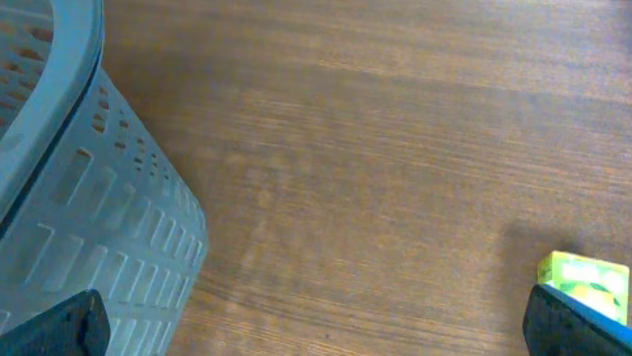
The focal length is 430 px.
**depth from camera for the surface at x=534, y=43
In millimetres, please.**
458

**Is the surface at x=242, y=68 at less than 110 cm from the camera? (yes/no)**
yes

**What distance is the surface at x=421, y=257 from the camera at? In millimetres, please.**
391

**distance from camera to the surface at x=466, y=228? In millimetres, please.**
395

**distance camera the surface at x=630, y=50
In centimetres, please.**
43.9

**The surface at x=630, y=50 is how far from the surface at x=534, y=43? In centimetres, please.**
9.6

